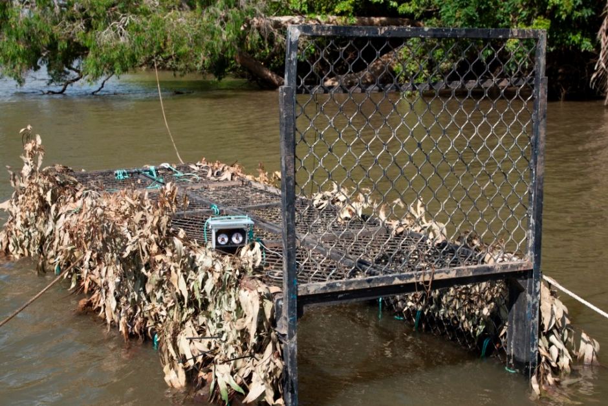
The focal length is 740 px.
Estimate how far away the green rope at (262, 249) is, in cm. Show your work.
Opposite edges: (258, 237), (265, 265)
Real size ≈ 21.2 cm
Size in the image = √((265 - 258)² + (265 - 237)²) = 29 px
Depth = focal length × real size / size in the image = 740 × 21.2 / 29 = 541.0 cm
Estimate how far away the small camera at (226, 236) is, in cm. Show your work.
Opposite edges: (204, 233), (253, 233)
Real size ≈ 33.7 cm
Size in the image = 253 - 204 = 49 px
Depth = focal length × real size / size in the image = 740 × 33.7 / 49 = 508.9 cm
